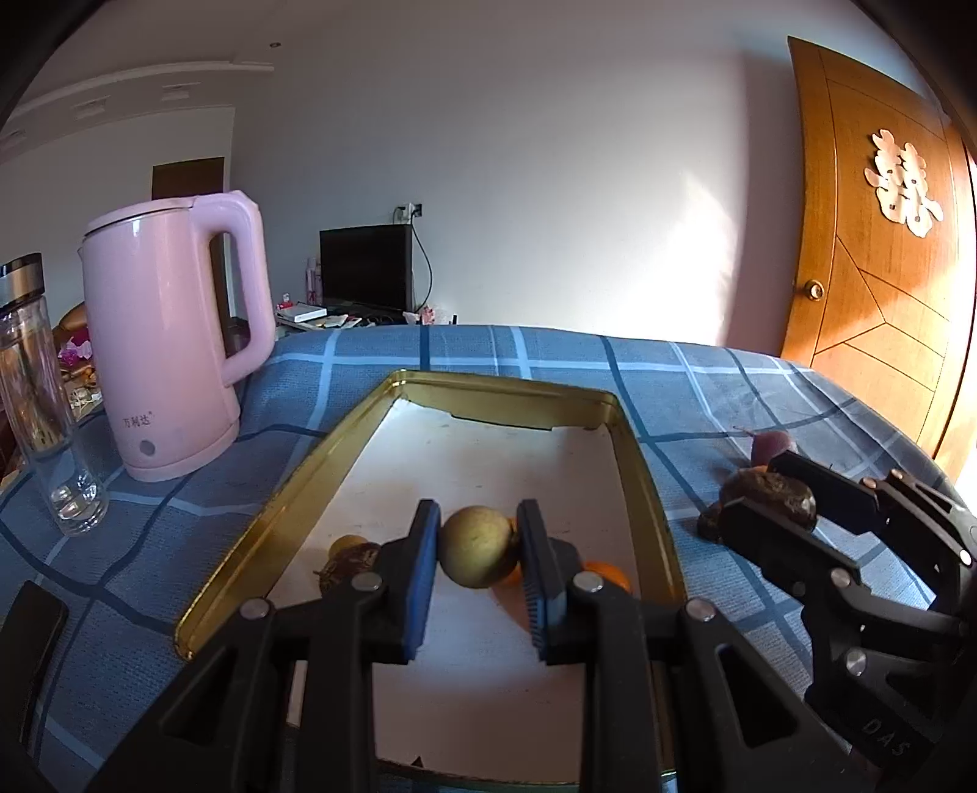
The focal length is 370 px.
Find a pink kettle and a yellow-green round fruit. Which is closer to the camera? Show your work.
Pink kettle: at (168, 376), depth ≈ 21.8 cm
Yellow-green round fruit: at (476, 540), depth ≈ 9.9 cm
Depths: 9.9 < 21.8
Closer: yellow-green round fruit
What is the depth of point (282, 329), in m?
2.139
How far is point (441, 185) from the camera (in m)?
1.518
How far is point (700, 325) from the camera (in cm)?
112.9
